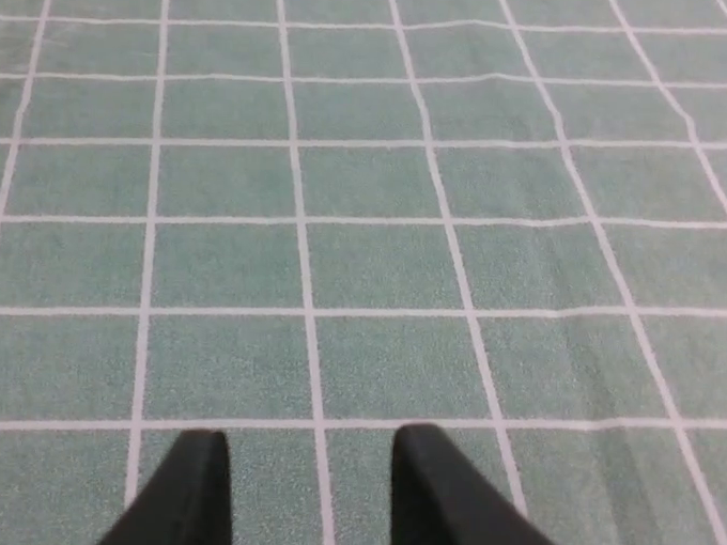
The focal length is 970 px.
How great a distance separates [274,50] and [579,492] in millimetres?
211

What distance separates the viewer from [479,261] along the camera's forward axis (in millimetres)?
307

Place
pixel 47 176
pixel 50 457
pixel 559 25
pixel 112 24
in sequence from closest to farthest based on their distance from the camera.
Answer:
pixel 50 457 < pixel 47 176 < pixel 112 24 < pixel 559 25

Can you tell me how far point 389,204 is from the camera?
322 mm

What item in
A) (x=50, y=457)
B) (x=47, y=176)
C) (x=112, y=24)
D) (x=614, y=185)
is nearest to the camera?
(x=50, y=457)

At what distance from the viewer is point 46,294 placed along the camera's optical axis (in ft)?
0.911

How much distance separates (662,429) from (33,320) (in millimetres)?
175

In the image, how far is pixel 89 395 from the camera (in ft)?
0.834

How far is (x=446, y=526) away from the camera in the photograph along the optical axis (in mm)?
91

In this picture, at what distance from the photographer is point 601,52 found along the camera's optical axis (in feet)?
1.306

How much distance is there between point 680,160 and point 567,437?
0.441ft

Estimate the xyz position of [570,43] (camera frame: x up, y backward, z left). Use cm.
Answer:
(9.3, -40.1, -8.3)

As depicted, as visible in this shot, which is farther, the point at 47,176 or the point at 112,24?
the point at 112,24

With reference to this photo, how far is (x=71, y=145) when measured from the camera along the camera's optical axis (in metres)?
0.326

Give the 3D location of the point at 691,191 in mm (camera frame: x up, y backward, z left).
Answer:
(28, -341, -110)

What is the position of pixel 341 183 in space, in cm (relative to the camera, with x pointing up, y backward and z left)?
(3.0, -32.6, 0.7)

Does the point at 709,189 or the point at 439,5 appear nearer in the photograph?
the point at 709,189

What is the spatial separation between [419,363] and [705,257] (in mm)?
106

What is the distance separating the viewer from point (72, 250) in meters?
0.291

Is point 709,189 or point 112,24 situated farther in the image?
point 112,24

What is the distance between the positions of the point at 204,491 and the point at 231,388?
16.6 cm

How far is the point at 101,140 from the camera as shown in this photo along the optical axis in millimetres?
330

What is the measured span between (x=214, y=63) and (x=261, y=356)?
0.146m
